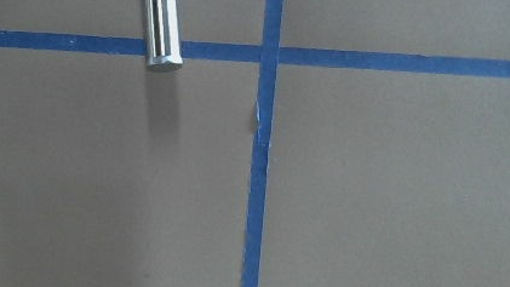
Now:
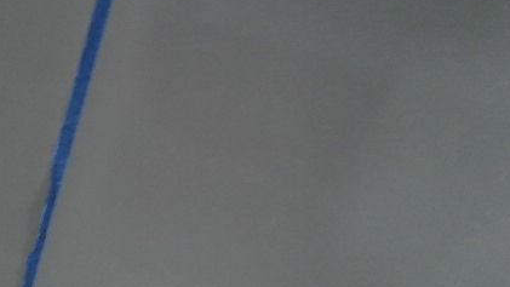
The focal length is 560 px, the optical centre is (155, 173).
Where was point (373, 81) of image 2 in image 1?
out of view
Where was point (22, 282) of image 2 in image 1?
out of view
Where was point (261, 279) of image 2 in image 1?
out of view
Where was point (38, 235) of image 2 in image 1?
out of view
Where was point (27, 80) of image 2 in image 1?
out of view
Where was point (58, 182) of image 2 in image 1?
out of view
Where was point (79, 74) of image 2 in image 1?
out of view
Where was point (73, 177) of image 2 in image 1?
out of view
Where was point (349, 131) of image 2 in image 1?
out of view
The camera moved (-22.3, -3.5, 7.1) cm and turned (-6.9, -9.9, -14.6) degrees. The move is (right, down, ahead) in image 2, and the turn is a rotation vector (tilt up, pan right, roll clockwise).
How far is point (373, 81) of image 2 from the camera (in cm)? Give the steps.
Same point in image 1: out of view, so can't triangulate
Estimated depth ≈ 30.0 cm
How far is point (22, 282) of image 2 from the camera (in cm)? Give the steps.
Same point in image 1: out of view, so can't triangulate
Estimated depth ≈ 37.5 cm
